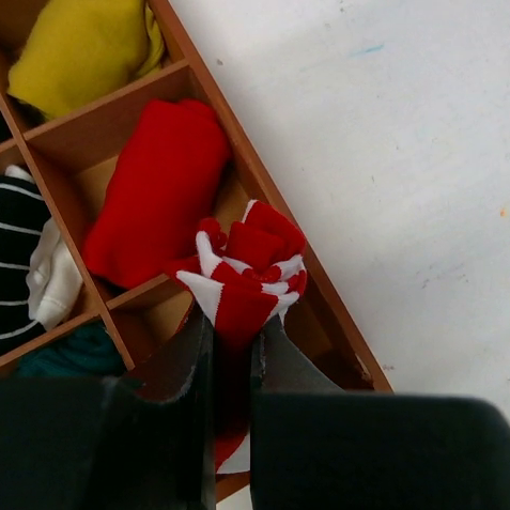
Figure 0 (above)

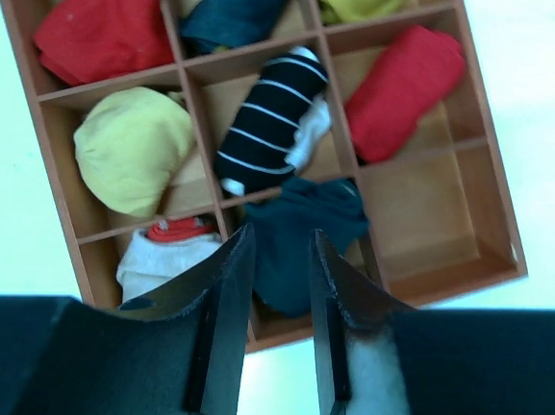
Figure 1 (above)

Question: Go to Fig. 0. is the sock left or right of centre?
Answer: left

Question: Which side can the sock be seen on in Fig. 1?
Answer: right

